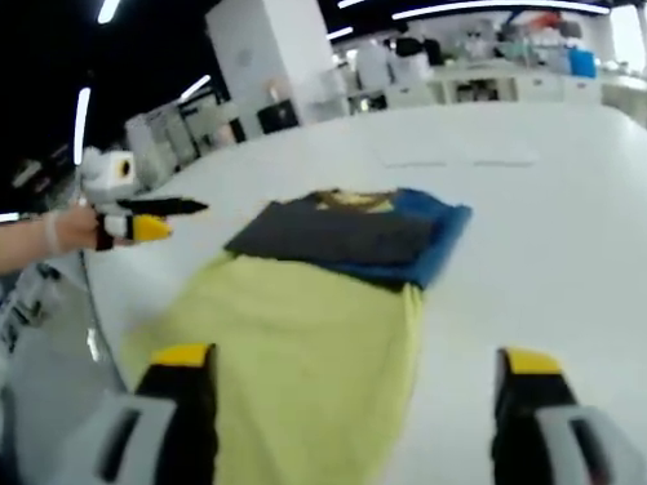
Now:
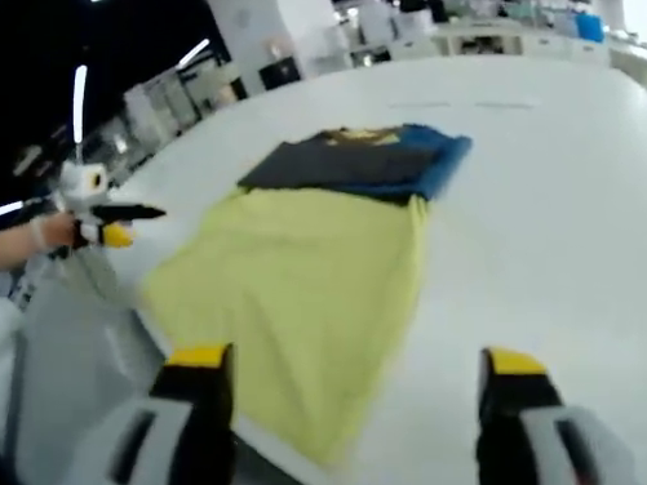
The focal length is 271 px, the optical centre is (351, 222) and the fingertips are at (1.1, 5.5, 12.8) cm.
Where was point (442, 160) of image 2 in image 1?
[440, 236]
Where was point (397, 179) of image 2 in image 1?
[390, 261]
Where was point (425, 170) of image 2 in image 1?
[421, 251]
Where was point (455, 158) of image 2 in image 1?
[454, 232]
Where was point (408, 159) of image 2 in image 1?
[402, 237]
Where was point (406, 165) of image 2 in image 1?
[400, 244]
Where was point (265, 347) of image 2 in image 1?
[248, 436]
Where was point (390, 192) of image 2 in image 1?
[383, 276]
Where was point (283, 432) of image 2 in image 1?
out of view
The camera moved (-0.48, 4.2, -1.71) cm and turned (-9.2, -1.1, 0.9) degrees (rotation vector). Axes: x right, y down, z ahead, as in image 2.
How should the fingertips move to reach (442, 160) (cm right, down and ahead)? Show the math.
In image 1: (440, 236)
Lens distortion: too large to triangulate
Estimated depth ≈ 30.6 cm
Right of the camera ≈ 10.8 cm
Down from the camera ≈ -7.4 cm
From the fingertips = (right, down, depth) - fingertips = (10.8, -7.4, 30.6) - (1.1, 5.5, 12.8) = (9.7, -12.9, 17.8) cm
Between the fingers? no
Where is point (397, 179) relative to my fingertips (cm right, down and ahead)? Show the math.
In image 1: (390, 261)
Lens distortion: small
Corrected for the turn = (390, 261) rotated by (9.2, 1.1, -0.9) degrees = (395, 217)
Disparity in y = 217 - 179 = 38 px
Pixels from centre = 217 - 222 = -5 px
Depth = (focal length · move down - pixels from centre · move ahead) / disparity = (271 · 4.2 - (-5) · (-1.71)) / 38 = (1138.2 - 8.55) / 38 = 1129.65 / 38 = 29.7 cm
Right of the camera = (x - centre x) · depth / focal length = (397 - 351) · 29.7 / 271 = 5.0 cm
Down from the camera = (y - centre y) · depth / focal length = (179 - 222) · 29.7 / 271 = -4.7 cm
From the fingertips = (right, down, depth) - fingertips = (5.0, -4.7, 29.7) - (1.1, 5.5, 12.8) = (3.9, -10.2, 16.9) cm
Between the fingers? no
